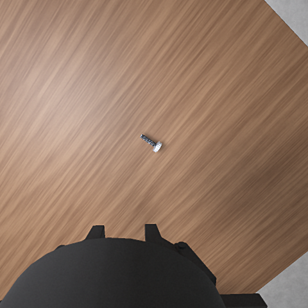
Tell me if point (66, 111) is nearer to the camera than 600 mm.
Yep.
Does the bolt at (151, 143) fall at a range of less than 520 mm from the camera?
Yep.
Of point (155, 82) and point (150, 195), which has the smaller depth?
Point (155, 82).
How far does point (200, 119) lie from the point of view of this shot, in mm?
Roughly 312 mm.
how far away is point (44, 43) from the camera in this shot
Answer in mm.
Roughly 265 mm.
Along the viewing direction, how far away is point (307, 198), in mm?
Roughly 363 mm.
